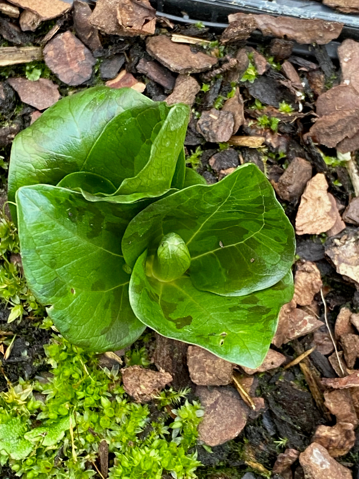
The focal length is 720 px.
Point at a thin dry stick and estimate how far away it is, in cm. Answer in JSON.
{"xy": [331, 332], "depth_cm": 26.2}
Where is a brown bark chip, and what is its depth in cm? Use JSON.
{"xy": [299, 29], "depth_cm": 27.3}
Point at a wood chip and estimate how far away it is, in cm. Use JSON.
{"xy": [315, 208], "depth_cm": 26.3}
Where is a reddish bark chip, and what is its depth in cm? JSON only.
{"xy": [178, 56], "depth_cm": 26.6}
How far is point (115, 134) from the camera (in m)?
0.22
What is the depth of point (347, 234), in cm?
26.5
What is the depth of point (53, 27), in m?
0.27
